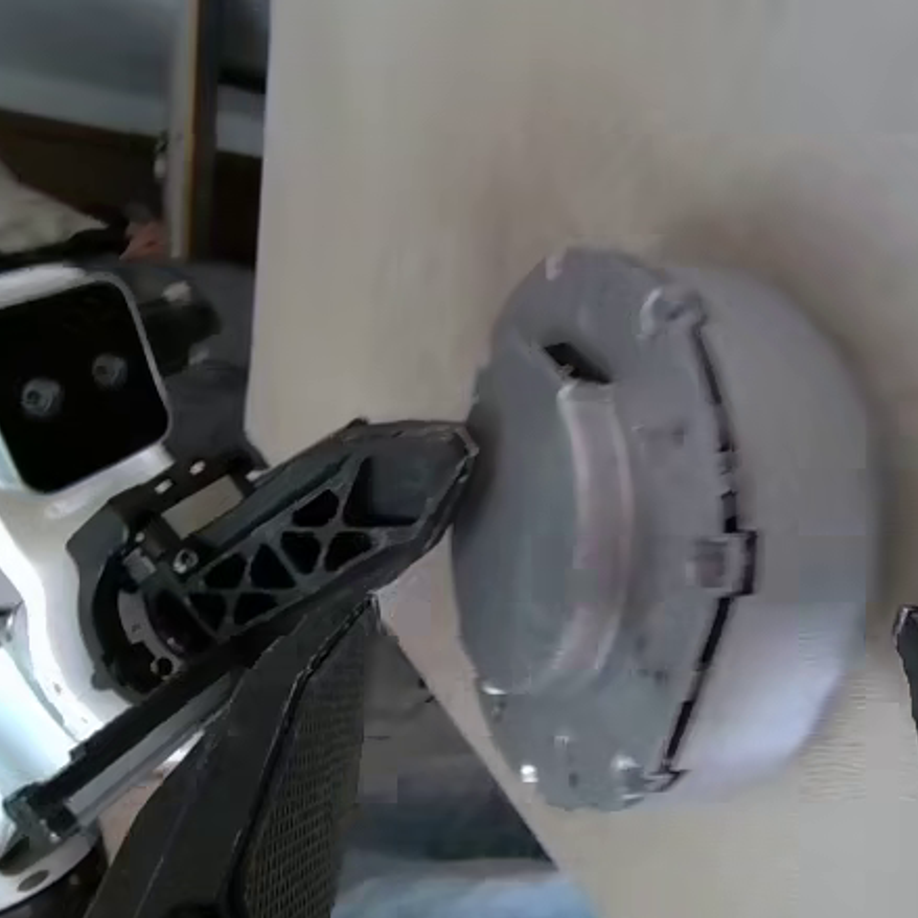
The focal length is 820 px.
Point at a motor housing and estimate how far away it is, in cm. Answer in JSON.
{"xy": [783, 565], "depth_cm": 9.9}
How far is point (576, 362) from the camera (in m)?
0.122
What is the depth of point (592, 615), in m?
0.111
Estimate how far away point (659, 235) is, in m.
0.165
